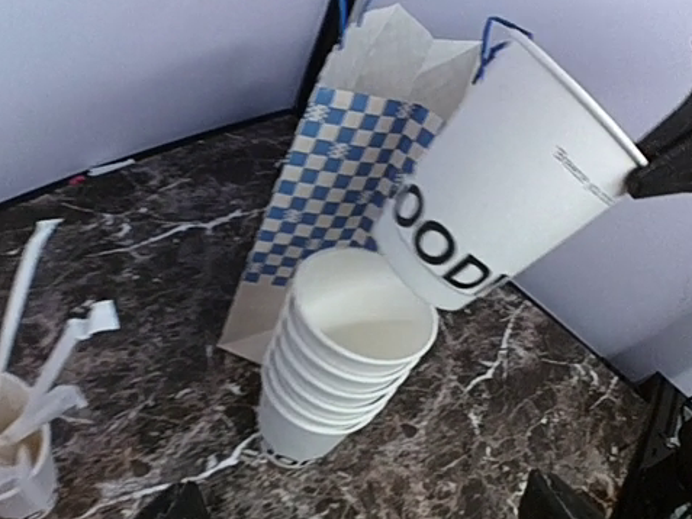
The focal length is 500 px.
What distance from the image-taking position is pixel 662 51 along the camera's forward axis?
0.481 meters

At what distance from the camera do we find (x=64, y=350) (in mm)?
219

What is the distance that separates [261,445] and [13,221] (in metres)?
0.363

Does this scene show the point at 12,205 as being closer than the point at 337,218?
No

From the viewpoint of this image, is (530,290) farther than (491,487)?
Yes

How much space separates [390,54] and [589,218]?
32.8 centimetres

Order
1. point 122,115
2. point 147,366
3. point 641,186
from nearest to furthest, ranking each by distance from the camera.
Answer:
point 641,186 → point 147,366 → point 122,115

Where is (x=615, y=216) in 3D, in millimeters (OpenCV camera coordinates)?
(364, -56, 604)

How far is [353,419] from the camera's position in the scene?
307 millimetres

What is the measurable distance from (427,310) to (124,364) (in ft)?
0.914

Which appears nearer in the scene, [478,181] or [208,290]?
[478,181]

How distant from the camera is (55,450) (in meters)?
0.335

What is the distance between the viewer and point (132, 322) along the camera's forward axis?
443 millimetres

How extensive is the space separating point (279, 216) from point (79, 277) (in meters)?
0.255

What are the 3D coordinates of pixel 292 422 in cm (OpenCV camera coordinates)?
(-3.5, 10.7, 31.4)

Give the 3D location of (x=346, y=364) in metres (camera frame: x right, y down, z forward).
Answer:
(0.000, 0.057, 0.266)

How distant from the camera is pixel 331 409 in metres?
0.292

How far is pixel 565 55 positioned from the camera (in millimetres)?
567

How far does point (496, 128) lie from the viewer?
0.581 feet

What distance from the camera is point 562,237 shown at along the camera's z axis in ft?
0.628

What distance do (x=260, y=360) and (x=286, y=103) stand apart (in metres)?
0.515

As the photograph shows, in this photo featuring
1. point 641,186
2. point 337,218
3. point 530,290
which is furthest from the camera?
point 530,290

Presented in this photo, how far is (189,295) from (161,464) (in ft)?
0.594
